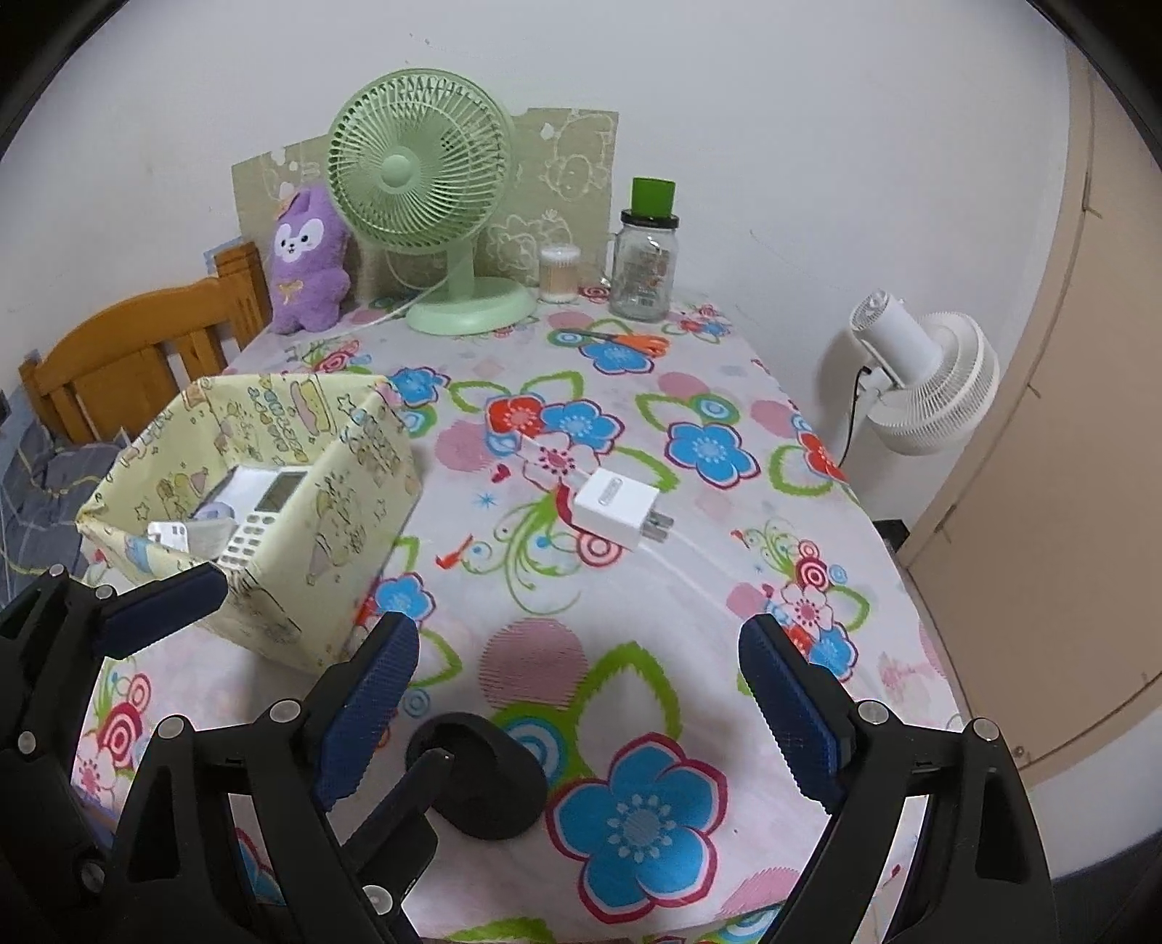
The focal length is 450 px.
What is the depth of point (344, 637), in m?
0.220
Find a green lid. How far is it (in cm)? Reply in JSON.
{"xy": [651, 198], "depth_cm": 43.5}
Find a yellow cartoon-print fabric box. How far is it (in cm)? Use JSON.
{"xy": [296, 597], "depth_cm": 17.1}
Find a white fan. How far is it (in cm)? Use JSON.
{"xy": [929, 391], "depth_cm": 53.2}
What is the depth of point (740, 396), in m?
0.427
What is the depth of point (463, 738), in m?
0.185
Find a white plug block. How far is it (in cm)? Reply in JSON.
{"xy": [611, 506], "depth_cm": 27.6}
